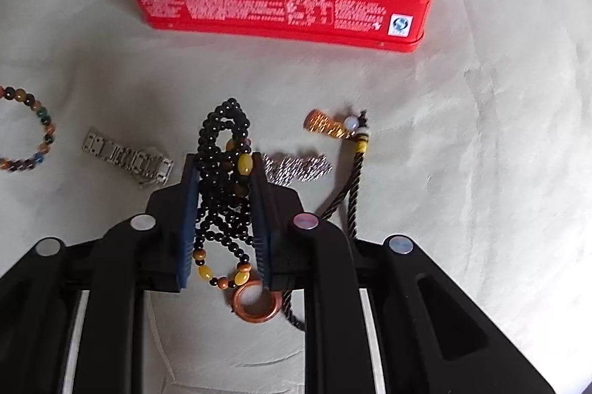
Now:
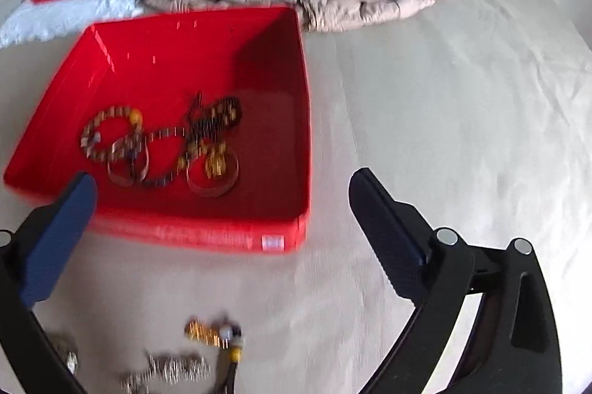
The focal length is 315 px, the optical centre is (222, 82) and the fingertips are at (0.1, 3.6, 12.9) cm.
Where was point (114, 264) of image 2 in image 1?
[234, 59]
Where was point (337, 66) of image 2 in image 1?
out of view
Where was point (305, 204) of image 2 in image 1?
out of view
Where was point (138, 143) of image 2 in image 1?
out of view
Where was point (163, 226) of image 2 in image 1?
out of view
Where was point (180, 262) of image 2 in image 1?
[301, 56]
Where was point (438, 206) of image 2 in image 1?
[533, 45]
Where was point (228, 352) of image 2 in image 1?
[353, 142]
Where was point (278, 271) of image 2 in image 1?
[398, 68]
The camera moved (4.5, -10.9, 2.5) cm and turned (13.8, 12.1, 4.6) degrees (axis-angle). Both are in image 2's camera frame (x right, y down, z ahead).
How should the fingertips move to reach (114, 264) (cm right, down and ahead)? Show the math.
Match in image 1: (234, 59)
Lens distortion: too large to triangulate
Depth by eye ≈ 22.0 cm
Right of the camera ≈ -9.0 cm
Down from the camera ≈ 15.3 cm
From the fingertips = (right, down, depth) - fingertips = (-9.0, 15.3, 22.0) - (0.1, 3.6, 12.9) = (-9.1, 11.7, 9.1) cm
Between the fingers? no
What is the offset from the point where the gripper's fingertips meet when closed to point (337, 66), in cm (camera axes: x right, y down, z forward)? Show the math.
Match in image 1: out of view, so can't triangulate
Depth by eye ≈ 33.8 cm
Right of the camera ≈ 13.0 cm
Down from the camera ≈ -1.7 cm
From the fingertips = (right, down, depth) - fingertips = (13.0, -1.7, 33.8) - (0.1, 3.6, 12.9) = (12.9, -5.3, 20.9) cm
Between the fingers? no
